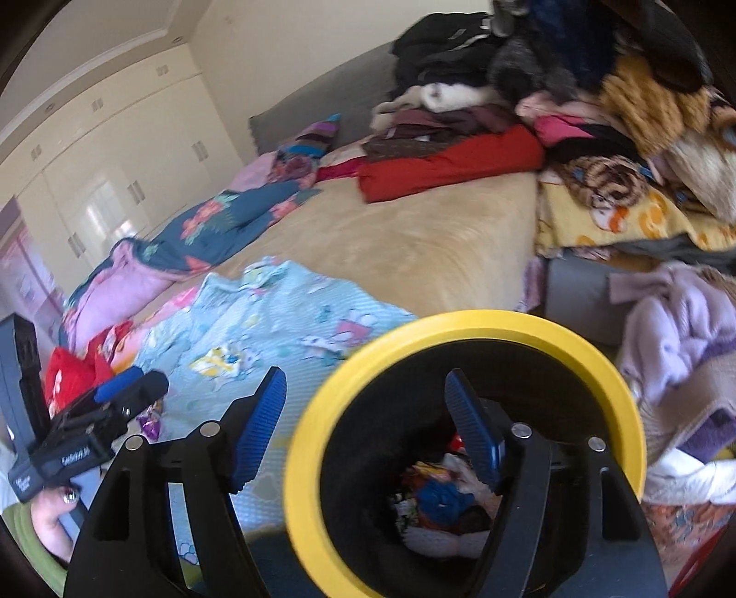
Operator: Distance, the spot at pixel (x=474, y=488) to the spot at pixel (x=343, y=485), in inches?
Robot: About 7.4in apart.
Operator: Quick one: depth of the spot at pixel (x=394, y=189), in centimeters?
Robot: 68.8cm.
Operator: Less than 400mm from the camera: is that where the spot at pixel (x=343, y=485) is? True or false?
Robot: True.
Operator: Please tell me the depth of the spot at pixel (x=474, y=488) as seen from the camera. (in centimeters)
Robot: I'd estimate 28.6cm.
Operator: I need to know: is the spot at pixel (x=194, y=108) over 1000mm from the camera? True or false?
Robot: True.
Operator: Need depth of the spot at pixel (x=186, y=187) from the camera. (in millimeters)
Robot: Maybe 2292mm.
